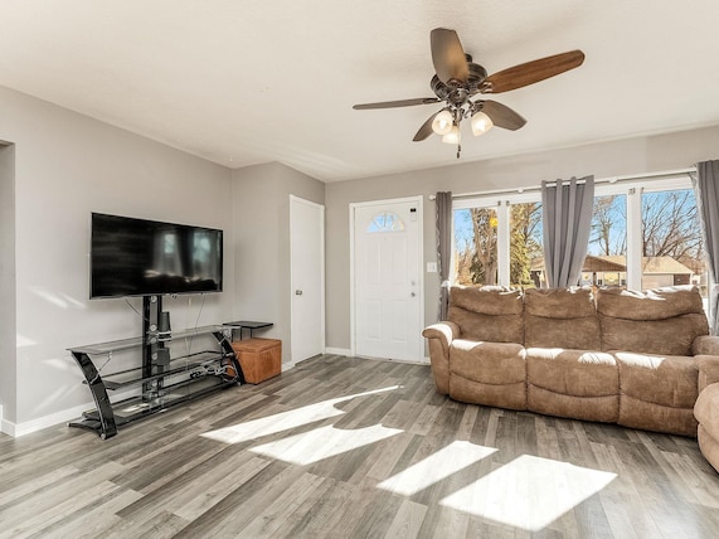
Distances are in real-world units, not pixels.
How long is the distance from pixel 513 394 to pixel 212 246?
3410 mm

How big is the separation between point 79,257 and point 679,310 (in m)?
5.34

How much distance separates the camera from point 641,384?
7.63 ft

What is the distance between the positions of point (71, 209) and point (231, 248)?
1.68 m

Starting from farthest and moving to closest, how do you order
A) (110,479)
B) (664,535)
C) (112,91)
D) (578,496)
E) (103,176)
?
1. (103,176)
2. (112,91)
3. (110,479)
4. (578,496)
5. (664,535)

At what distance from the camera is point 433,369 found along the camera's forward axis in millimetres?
3134

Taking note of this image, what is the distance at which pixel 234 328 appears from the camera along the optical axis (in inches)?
144

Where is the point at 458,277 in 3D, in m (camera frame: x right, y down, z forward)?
(1.35, 0.11, 4.26)

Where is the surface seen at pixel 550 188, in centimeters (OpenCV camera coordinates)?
(222, -94, 362)

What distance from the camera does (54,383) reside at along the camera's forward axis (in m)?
2.74

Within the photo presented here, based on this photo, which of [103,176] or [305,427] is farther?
[103,176]

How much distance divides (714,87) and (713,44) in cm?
72

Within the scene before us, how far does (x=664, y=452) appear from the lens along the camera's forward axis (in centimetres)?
207

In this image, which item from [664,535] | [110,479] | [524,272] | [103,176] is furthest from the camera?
[524,272]

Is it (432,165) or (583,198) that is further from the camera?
(432,165)

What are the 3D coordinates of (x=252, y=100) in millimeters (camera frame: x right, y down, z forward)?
(-869, -1387, 2678)

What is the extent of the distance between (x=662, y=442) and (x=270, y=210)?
14.1ft

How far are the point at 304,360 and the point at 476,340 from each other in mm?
2366

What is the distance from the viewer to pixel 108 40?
2.03 m

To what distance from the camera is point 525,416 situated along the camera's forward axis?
270 cm

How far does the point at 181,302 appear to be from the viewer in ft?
12.2

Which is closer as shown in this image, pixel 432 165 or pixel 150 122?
pixel 150 122

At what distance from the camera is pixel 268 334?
4129 millimetres
